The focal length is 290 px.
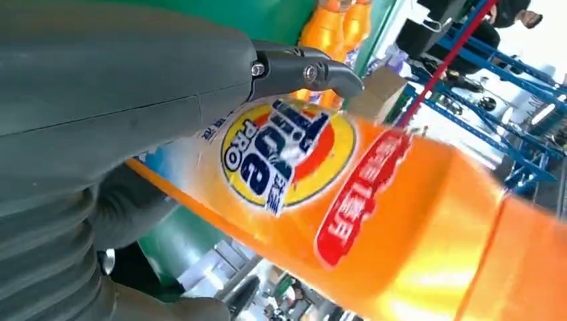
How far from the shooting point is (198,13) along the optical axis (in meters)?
0.32
